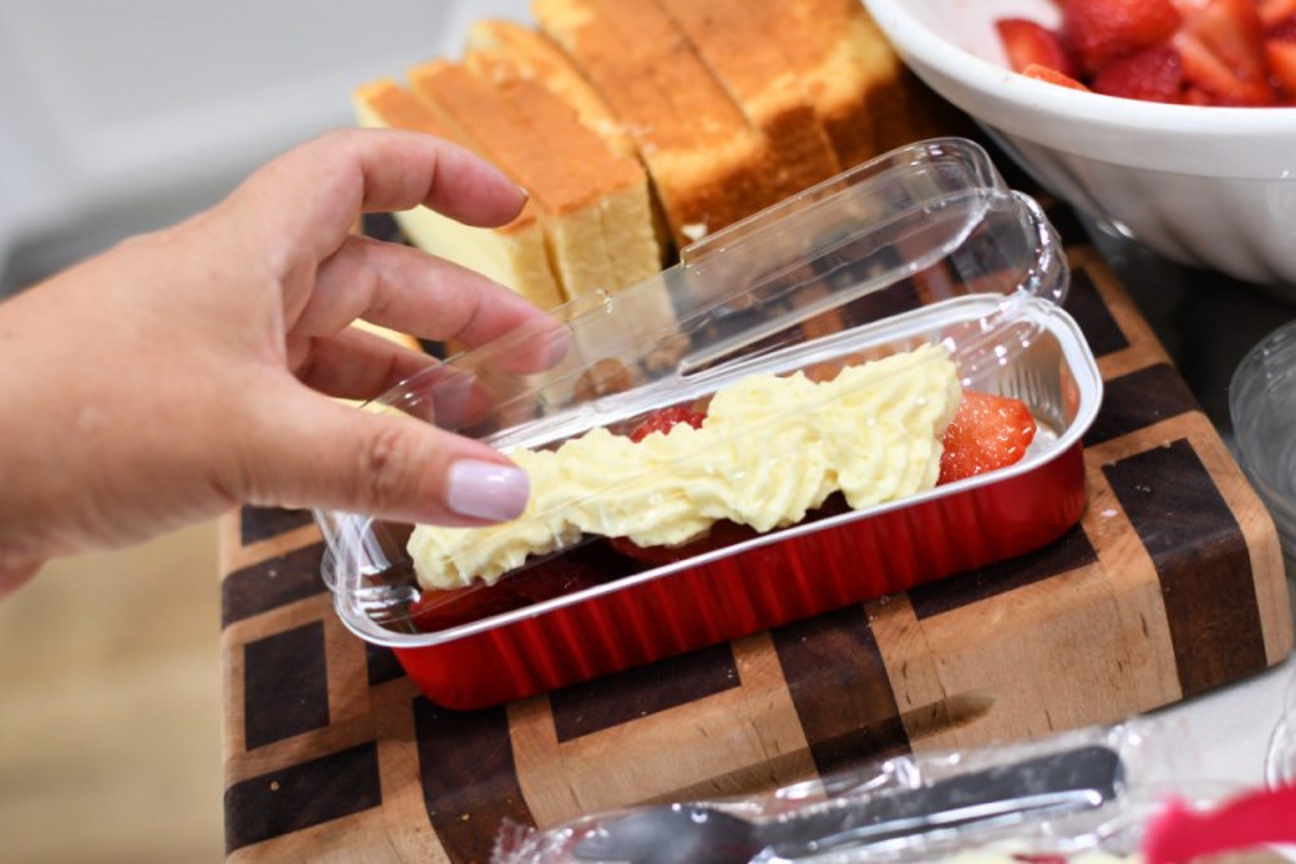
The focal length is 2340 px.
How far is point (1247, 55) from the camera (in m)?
0.576
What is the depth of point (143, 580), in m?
0.753
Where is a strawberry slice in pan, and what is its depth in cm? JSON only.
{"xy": [984, 436], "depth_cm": 49.2}
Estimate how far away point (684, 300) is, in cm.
52.4
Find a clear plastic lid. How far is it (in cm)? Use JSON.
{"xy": [740, 325], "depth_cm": 52.0}
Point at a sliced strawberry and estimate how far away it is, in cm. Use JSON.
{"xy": [685, 549], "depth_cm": 48.5}
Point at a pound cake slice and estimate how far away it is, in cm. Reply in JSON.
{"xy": [658, 106], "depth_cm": 62.7}
